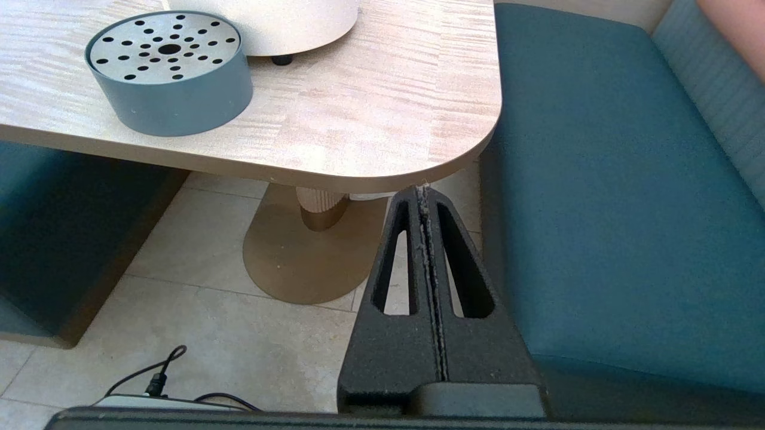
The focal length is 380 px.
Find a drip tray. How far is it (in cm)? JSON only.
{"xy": [170, 71], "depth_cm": 30.0}
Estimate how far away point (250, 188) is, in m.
1.222
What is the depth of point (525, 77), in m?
0.985
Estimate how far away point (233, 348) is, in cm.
91.3
